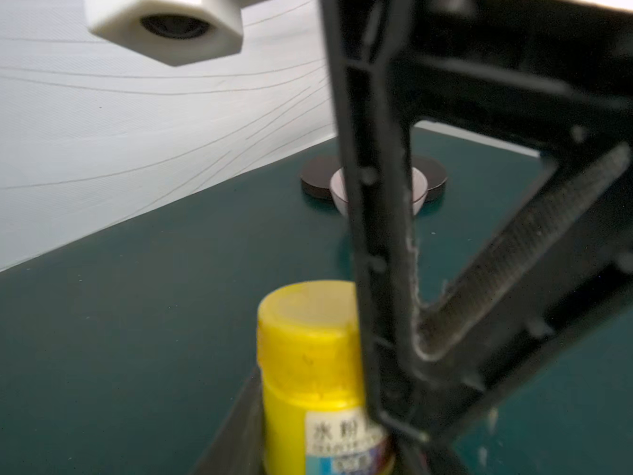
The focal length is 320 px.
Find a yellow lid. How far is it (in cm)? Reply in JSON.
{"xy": [309, 350], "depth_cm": 6.6}
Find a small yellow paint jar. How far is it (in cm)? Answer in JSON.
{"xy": [325, 445], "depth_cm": 6.5}
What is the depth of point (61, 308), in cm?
30.9
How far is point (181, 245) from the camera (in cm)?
38.0
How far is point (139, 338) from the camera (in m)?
0.28
